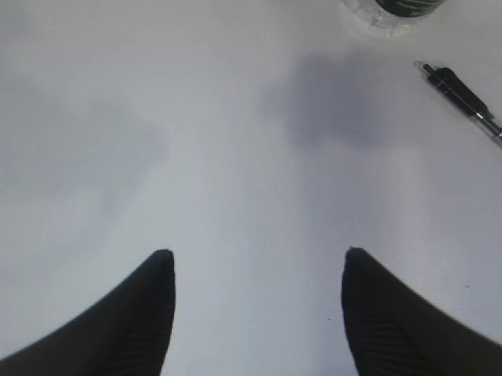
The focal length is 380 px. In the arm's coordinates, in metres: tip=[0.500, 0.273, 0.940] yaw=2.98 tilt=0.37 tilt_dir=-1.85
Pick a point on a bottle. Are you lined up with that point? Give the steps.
Bottle: at (386, 17)
Where the gripper would land: (244, 217)
Gap right in the image ≈ 0.103 m
Gap up in the image ≈ 0.150 m
Image right, in the arm's axes = (cos(yaw), sin(yaw)) = (cos(2.98), sin(2.98)) = (-0.987, 0.161)
Image up, in the arm's axes = (-sin(yaw), cos(yaw)) = (-0.161, -0.987)
Move = gap right × image right + gap up × image up = 0.103 × (-0.987, 0.161) + 0.150 × (-0.161, -0.987) = (-0.126, -0.131) m
Target = tip + move = (0.500, 0.273) + (-0.126, -0.131) = (0.374, 0.142) m
Distance to move = √((-0.126)² + (-0.131)²) = 0.182 m
Lined up (within 0.02 m)? 0.182 ≥ 0.02, so no
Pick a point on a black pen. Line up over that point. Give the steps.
Black pen: at (441, 78)
Where the gripper would land: (244, 217)
Gap right in the image ≈ 0.143 m
Gap up in the image ≈ 0.104 m
Image right, in the arm's axes = (cos(yaw), sin(yaw)) = (cos(2.98), sin(2.98)) = (-0.987, 0.161)
Image up, in the arm's axes = (-sin(yaw), cos(yaw)) = (-0.161, -0.987)
Move = gap right × image right + gap up × image up = 0.143 × (-0.987, 0.161) + 0.104 × (-0.161, -0.987) = (-0.158, -0.080) m
Target = tip + move = (0.500, 0.273) + (-0.158, -0.080) = (0.342, 0.193) m
Distance to move = √((-0.158)² + (-0.080)²) = 0.177 m
Already lined up (within 0.02 m)? 0.177 ≥ 0.02, so no
